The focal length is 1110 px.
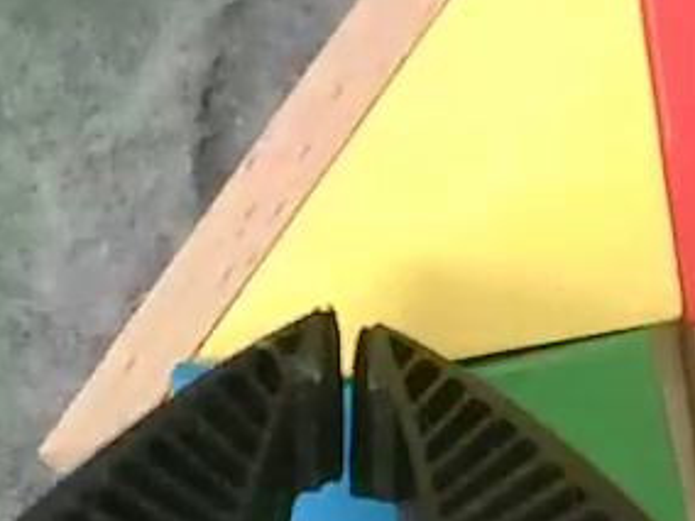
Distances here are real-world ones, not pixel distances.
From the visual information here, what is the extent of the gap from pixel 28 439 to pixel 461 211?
0.229 ft

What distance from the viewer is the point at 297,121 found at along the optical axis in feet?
0.473

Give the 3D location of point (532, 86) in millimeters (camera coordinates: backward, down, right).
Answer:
(-142, -23, 24)

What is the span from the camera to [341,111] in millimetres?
144

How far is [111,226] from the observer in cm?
15.7

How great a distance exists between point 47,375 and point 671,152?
0.092 metres

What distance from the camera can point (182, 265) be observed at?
0.148 meters

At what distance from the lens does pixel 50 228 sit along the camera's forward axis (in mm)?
157

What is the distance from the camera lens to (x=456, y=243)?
14.6 centimetres

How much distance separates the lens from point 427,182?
5.69 inches

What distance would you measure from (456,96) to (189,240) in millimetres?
40

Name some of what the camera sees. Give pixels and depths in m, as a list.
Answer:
- large yellow triangle [510, 150]: 0.144 m
- square wooden tray [363, 74]: 0.143 m
- small green triangle [605, 409]: 0.147 m

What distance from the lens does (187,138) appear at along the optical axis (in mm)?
155

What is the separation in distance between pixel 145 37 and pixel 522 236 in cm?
5.8

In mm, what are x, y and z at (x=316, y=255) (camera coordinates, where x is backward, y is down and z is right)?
(-147, -1, -4)
